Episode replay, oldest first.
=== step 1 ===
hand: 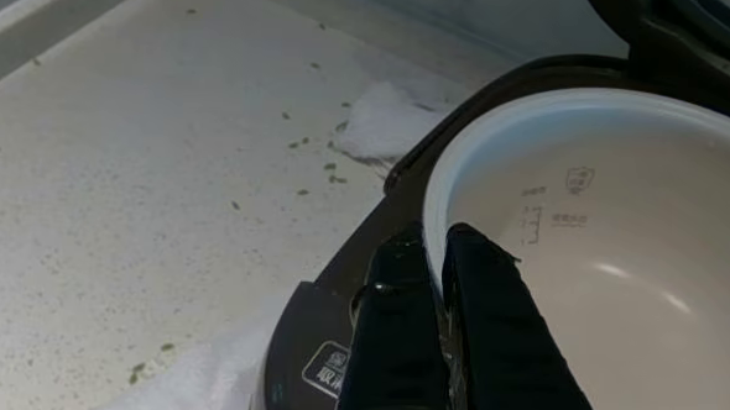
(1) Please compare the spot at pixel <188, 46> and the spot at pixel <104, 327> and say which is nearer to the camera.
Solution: the spot at pixel <104, 327>
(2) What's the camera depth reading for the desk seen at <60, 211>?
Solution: 54.4 cm
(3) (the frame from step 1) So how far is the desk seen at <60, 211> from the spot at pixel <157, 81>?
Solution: 14.6 cm
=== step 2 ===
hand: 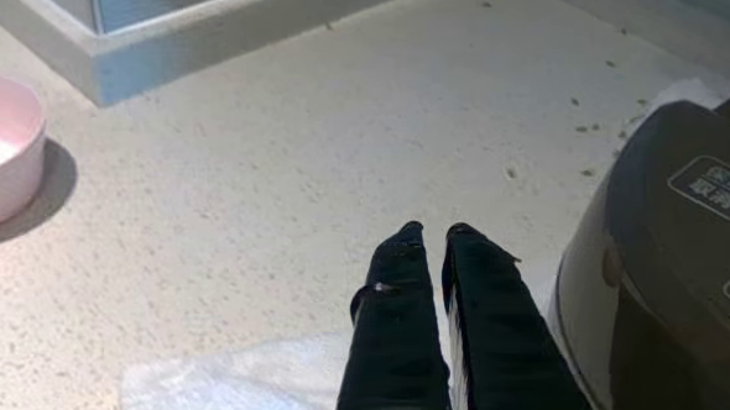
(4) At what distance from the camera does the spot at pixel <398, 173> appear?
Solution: 50.0 cm
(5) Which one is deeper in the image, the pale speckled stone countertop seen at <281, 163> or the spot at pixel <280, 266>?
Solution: the pale speckled stone countertop seen at <281, 163>
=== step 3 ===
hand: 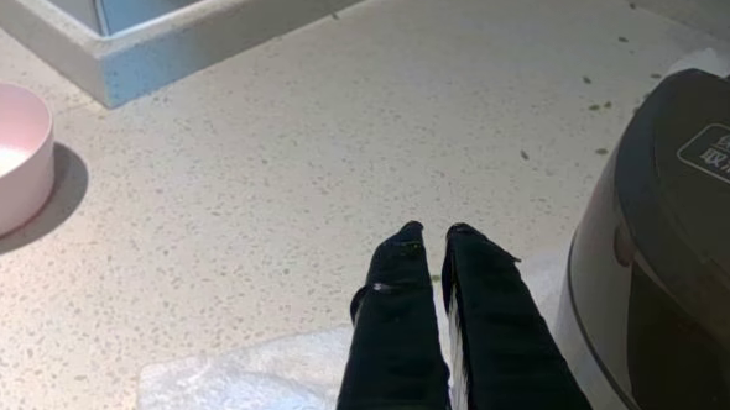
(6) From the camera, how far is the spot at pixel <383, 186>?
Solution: 47.7 cm
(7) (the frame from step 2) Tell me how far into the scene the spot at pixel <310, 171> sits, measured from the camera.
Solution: 50.0 cm
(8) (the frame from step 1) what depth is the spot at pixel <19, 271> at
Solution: 50.9 cm
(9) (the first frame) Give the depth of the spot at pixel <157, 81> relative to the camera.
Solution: 64.1 cm
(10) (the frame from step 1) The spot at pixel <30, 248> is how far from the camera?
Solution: 52.1 cm
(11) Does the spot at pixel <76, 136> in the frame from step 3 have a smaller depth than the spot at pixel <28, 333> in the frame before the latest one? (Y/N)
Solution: N
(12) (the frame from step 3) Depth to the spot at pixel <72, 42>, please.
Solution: 53.3 cm
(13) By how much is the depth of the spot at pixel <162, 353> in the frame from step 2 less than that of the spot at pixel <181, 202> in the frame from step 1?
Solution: 16.7 cm
